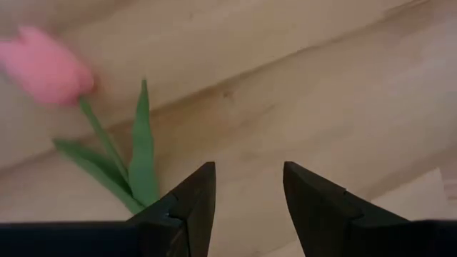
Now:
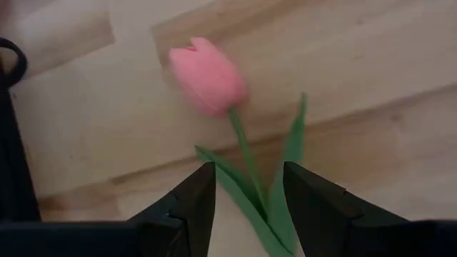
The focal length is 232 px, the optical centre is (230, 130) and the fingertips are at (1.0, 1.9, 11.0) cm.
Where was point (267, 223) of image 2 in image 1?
[133, 198]
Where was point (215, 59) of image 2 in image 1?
[50, 51]
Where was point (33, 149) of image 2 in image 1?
out of view
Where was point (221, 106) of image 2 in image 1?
[62, 96]
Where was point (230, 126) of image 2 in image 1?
[83, 115]
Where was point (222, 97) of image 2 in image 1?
[62, 88]
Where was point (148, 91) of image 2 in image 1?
out of view
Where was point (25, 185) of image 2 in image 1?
out of view
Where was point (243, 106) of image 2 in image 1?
[96, 94]
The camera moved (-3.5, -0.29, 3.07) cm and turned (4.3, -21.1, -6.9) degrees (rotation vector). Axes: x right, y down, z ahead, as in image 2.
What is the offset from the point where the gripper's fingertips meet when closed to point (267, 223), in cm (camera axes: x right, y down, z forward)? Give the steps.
Match in image 1: (133, 198)
Lens distortion: small
Corrected for the turn = (133, 198) rotated by (-4.3, 21.1, 6.9) degrees = (215, 204)
Disparity in x = 215 - 267 = -52 px
Pixels from centre = 215 - 230 = -15 px
Depth = (focal length * move right - pixels from centre * move ahead) / disparity = (232 * (-3.5) - (-15) * 3.07) / (-52) = (-812 - (-46.05)) / (-52) = -765.95 / (-52) = 14.7 cm
Right of the camera = (x - centre x) * depth / focal length = (267 - 230) * 14.7 / 232 = 2.3 cm
Down from the camera = (y - centre y) * depth / focal length = (223 - 130) * 14.7 / 232 = 5.9 cm
From the fingertips = (right, down, depth) - fingertips = (2.3, 5.9, 14.7) - (1.0, 1.9, 11.0) = (1.3, 4.0, 3.7) cm
Between the fingers? no
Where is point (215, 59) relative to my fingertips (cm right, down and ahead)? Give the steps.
Match in image 1: (50, 51)
Lens distortion: small
Corrected for the turn = (50, 51) rotated by (-4.3, 21.1, 6.9) degrees = (170, 69)
Disparity in x = 170 - 215 = -45 px
Pixels from centre = 170 - 230 = -60 px
Depth = (focal length * move right - pixels from centre * move ahead) / disparity = (232 * (-3.5) - (-60) * 3.07) / (-45) = (-812 - (-184.2)) / (-45) = -627.8 / (-45) = 14.0 cm
Right of the camera = (x - centre x) * depth / focal length = (215 - 230) * 14.0 / 232 = -0.9 cm
Down from the camera = (y - centre y) * depth / focal length = (59 - 130) * 14.0 / 232 = -4.3 cm
From the fingertips = (right, down, depth) - fingertips = (-0.9, -4.3, 14.0) - (1.0, 1.9, 11.0) = (-1.9, -6.2, 3.0) cm
Between the fingers? no
